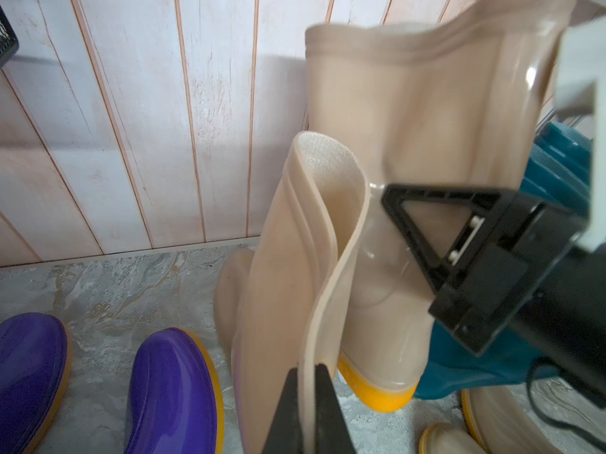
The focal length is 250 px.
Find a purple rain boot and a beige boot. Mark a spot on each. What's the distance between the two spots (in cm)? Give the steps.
Purple rain boot: pixel (176, 398), depth: about 21.6 cm
Beige boot: pixel (428, 100), depth: about 15.7 cm
Offset across the image: about 28.1 cm
Depth offset = 21.6 - 15.7 = 5.9 cm
Straight-line distance = sqrt(offset across the image^2 + depth offset^2) = sqrt(28.1^2 + 5.9^2) = 28.7 cm
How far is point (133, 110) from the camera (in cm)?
26.3
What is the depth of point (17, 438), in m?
0.217
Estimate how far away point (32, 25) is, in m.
0.198
